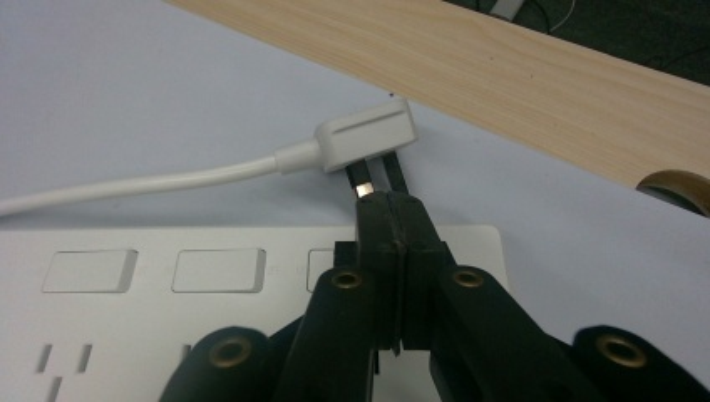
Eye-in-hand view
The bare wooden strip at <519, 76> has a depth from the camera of 20.6 cm.
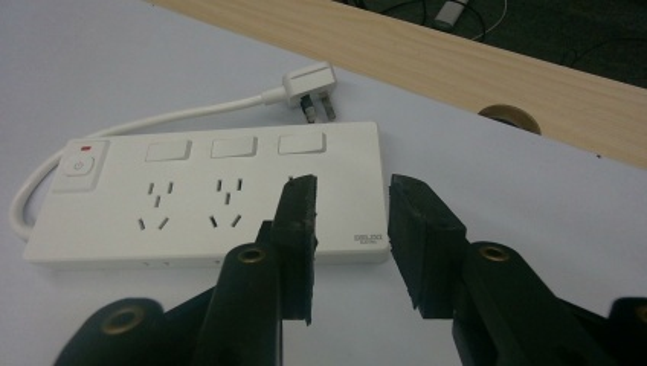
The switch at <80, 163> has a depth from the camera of 21.7 cm.
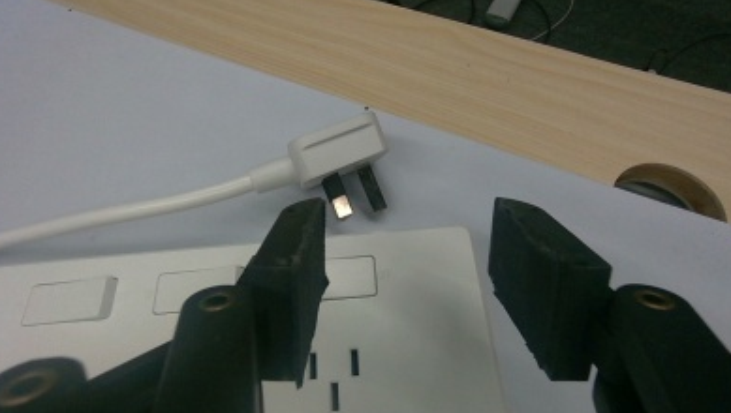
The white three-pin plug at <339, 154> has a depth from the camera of 14.8 cm.
